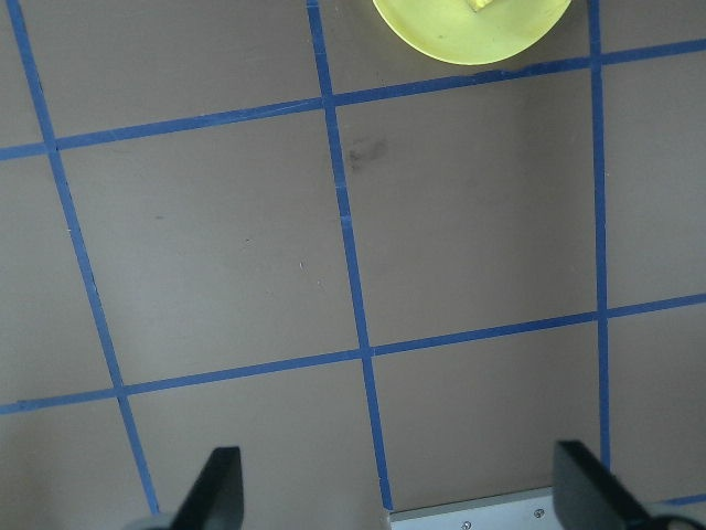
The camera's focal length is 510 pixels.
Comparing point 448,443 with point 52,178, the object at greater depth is point 448,443.
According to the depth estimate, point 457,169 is 46.3 centimetres from the camera.
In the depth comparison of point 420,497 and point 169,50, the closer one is point 169,50.
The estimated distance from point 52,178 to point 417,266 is 33.6 centimetres.
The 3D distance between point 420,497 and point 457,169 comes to 35.0 centimetres.
